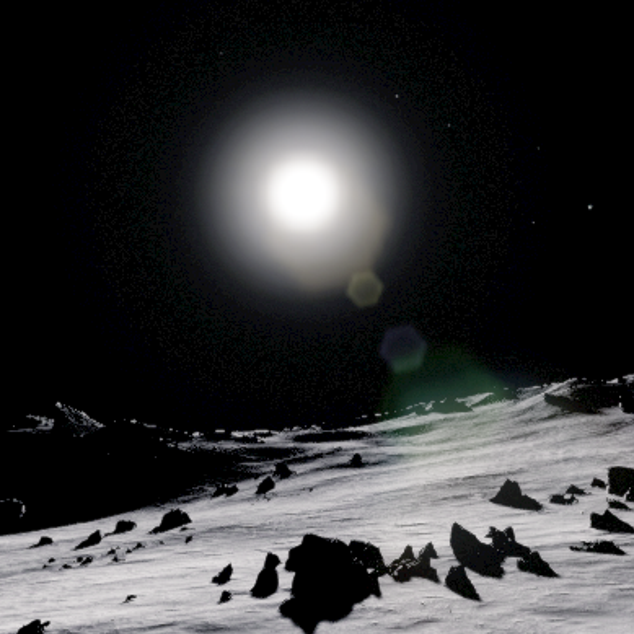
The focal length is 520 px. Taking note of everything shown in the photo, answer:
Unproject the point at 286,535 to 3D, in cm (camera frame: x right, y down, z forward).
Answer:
(-127, 1056, 2513)

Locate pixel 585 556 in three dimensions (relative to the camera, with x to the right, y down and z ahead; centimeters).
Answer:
(698, 627, 1263)

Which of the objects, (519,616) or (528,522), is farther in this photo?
(528,522)

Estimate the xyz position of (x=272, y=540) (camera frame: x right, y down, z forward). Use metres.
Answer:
(-1.78, 10.19, 23.80)

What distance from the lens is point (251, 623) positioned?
9.31 metres

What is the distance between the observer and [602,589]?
31.2 feet

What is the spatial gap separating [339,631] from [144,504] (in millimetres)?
66073

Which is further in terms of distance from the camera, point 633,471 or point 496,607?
point 633,471

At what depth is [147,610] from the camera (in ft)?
37.3

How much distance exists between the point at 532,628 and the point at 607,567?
15.9 feet

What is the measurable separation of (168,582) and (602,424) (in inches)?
2899

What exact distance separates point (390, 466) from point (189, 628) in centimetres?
5898

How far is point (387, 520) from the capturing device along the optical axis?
84.4ft

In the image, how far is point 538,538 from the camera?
634 inches

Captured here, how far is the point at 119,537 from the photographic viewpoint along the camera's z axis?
3586 cm

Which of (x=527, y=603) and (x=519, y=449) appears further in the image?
(x=519, y=449)

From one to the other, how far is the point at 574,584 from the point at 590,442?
5247 cm

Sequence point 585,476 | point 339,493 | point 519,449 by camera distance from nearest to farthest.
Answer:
point 585,476
point 339,493
point 519,449

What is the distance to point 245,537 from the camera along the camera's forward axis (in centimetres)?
2658

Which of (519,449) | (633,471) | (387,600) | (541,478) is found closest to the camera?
(387,600)

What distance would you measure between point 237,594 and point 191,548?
45.3ft

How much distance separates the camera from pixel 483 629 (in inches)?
309

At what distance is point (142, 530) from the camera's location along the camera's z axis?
127 ft
